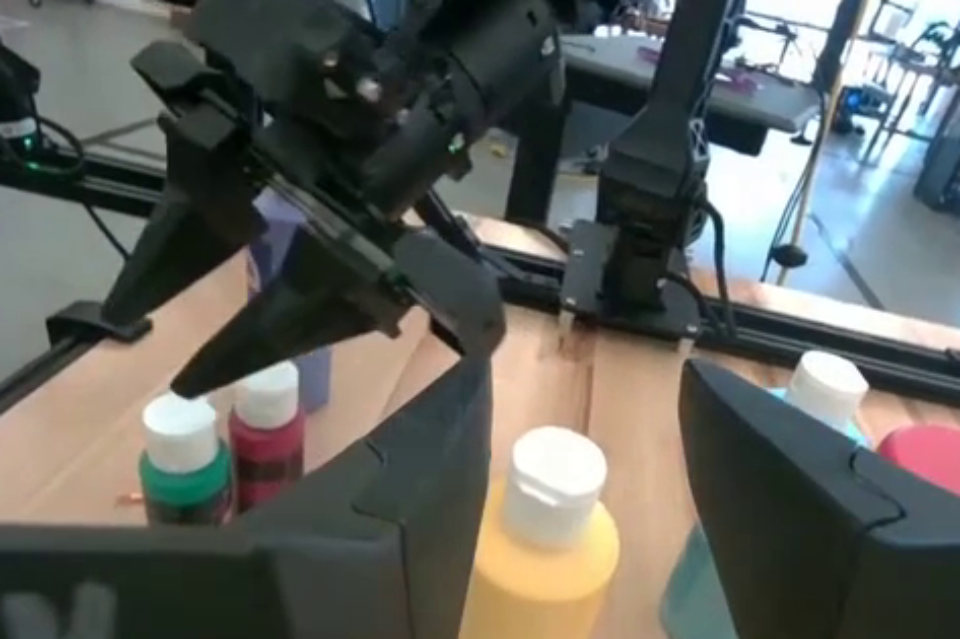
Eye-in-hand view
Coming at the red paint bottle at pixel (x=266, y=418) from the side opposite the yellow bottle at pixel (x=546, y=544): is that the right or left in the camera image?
Left

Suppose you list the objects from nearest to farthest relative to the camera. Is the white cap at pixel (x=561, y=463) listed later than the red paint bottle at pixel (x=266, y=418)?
No

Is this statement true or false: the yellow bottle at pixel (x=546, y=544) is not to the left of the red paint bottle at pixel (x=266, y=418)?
True

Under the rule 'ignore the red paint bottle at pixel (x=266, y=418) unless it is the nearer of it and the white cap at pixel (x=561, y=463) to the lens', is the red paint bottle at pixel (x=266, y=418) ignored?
Yes

